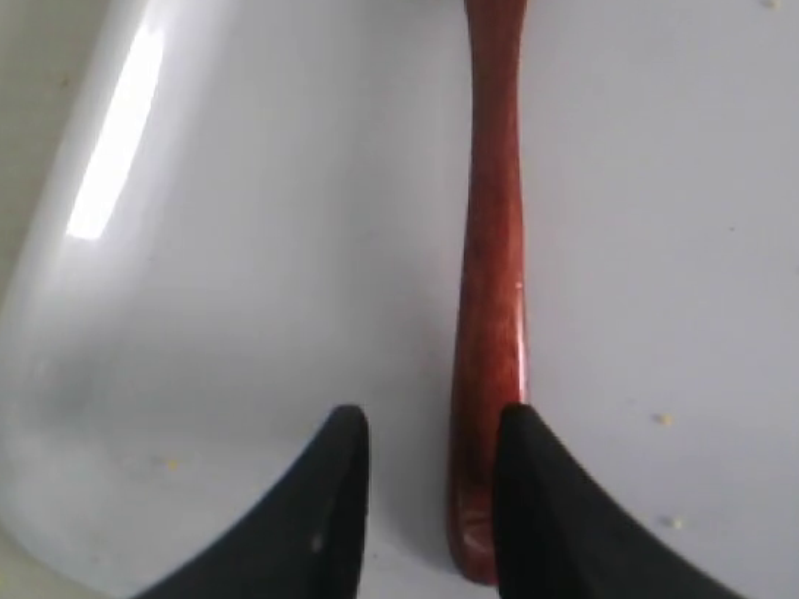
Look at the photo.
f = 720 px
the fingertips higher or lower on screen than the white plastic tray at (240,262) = lower
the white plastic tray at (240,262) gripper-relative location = 0.04 m to the left, 0.02 m up, 0.04 m forward
